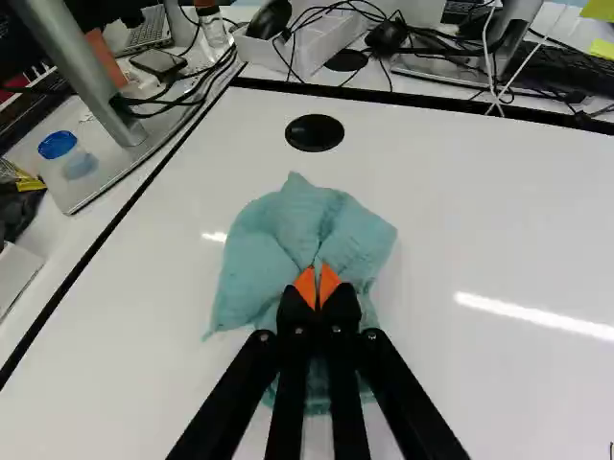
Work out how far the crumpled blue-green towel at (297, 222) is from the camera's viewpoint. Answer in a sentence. The image puts the crumpled blue-green towel at (297, 222) at a depth of 22.0 cm.
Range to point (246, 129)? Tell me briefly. Point (246, 129) is at a depth of 34.2 cm.
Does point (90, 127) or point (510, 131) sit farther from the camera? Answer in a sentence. Given point (90, 127) and point (510, 131), the farther one from the lens is point (90, 127).
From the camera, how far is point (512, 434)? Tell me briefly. The camera is separated from point (512, 434) by 16.0 cm.
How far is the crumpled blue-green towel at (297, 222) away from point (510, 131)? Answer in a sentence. The distance separating the crumpled blue-green towel at (297, 222) and point (510, 131) is roughly 34.5 cm.
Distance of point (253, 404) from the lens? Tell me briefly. Point (253, 404) has a depth from the camera of 11.0 cm.
